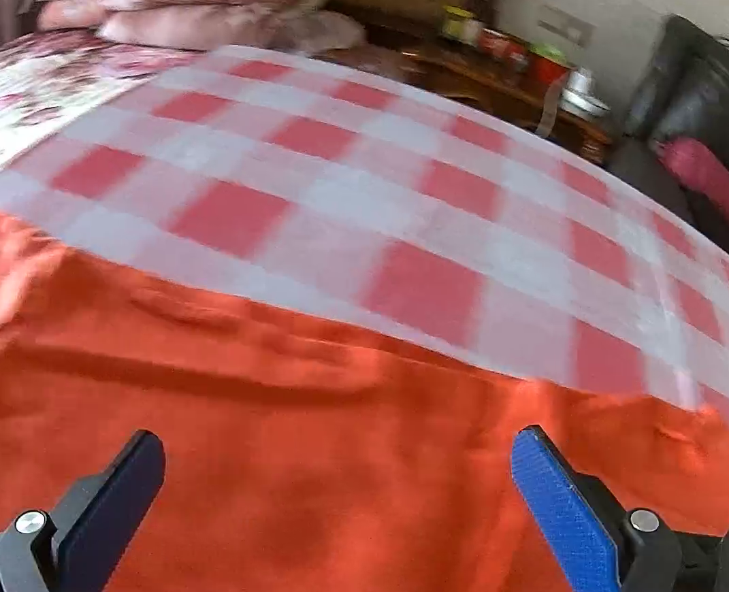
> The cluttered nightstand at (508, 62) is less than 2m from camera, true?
yes
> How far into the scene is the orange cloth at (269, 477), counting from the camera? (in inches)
around 5.2in
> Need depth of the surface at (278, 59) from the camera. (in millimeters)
around 417mm
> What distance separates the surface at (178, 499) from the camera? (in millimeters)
around 120mm
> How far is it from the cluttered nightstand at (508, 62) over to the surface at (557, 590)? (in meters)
around 1.249m
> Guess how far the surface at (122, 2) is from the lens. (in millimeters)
around 886mm
